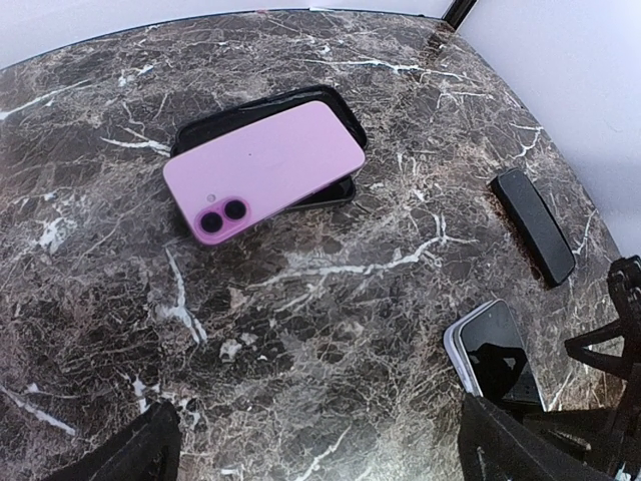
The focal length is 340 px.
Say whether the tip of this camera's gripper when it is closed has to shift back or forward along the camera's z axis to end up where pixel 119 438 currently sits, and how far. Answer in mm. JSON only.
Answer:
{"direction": "back", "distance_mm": 26}

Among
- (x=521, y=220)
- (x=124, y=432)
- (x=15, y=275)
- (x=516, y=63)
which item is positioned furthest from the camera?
(x=516, y=63)

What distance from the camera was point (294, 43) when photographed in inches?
14.77

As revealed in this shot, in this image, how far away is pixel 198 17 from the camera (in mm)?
362

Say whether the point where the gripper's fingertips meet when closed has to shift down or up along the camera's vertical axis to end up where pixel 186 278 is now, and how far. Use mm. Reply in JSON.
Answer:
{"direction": "up", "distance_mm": 29}

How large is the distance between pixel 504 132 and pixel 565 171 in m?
0.150

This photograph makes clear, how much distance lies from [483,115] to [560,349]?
1.086 ft

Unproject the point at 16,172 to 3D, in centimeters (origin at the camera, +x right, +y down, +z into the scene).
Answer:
(-25.1, -5.8, 21.2)

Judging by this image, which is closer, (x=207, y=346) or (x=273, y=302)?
(x=207, y=346)

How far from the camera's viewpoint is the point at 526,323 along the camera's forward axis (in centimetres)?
29.9

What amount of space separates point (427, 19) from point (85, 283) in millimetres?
680

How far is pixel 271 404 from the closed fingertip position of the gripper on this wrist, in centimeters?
13.0

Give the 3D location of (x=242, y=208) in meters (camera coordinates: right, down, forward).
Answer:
(-0.045, -0.021, 0.221)

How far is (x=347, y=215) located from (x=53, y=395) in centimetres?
26.2

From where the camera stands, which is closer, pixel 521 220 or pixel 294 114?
pixel 294 114

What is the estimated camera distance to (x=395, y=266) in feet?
0.919

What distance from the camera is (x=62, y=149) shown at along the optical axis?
9.19 inches

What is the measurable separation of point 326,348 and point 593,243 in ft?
1.518

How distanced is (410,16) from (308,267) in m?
0.537

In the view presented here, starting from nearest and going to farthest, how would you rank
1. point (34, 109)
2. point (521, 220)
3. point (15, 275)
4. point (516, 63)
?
point (15, 275) → point (34, 109) → point (521, 220) → point (516, 63)

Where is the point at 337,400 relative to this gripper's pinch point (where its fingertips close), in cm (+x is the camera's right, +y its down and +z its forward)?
(1.5, 5.6, 12.9)

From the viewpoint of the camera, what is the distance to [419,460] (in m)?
0.215

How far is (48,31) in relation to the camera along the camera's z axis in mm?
268

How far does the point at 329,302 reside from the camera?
0.250 meters

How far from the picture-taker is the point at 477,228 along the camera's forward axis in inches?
12.96

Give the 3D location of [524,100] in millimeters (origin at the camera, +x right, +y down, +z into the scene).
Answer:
(433, -288, 571)
